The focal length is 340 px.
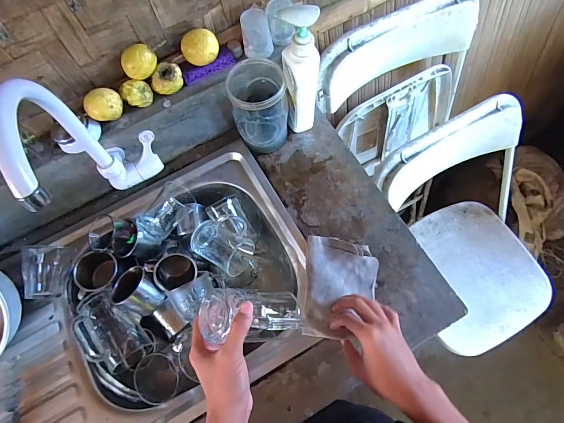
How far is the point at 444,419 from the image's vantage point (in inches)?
15.56

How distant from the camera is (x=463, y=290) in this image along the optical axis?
3.248 feet

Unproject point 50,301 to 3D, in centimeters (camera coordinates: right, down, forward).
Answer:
(-40.1, 15.6, 58.2)

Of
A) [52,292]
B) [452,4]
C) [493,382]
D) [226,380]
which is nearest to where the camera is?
[226,380]

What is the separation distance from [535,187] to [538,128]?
0.400 m

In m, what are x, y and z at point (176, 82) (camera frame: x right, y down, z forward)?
(-0.175, -0.213, 0.557)

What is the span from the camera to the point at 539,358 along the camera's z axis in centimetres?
127.8

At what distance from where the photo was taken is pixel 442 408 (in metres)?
0.404

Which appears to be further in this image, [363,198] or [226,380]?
[363,198]

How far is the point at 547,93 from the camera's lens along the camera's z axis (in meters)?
1.350

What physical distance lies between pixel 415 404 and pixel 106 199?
0.623 meters

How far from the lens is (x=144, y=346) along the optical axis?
0.576 meters

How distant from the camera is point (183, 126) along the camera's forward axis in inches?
24.47

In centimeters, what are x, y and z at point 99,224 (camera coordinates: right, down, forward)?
(-33.1, 2.3, 61.0)

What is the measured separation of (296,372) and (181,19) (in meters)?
0.594

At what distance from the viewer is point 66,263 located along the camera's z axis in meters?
0.589

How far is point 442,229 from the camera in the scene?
1.062m

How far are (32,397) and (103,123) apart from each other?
0.457 metres

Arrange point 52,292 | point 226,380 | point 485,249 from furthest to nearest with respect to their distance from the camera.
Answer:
point 485,249 → point 52,292 → point 226,380

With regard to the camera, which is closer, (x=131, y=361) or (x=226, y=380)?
(x=226, y=380)

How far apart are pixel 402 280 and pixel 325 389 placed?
0.211 m

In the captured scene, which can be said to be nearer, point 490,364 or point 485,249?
point 485,249

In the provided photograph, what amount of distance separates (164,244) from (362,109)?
547 mm
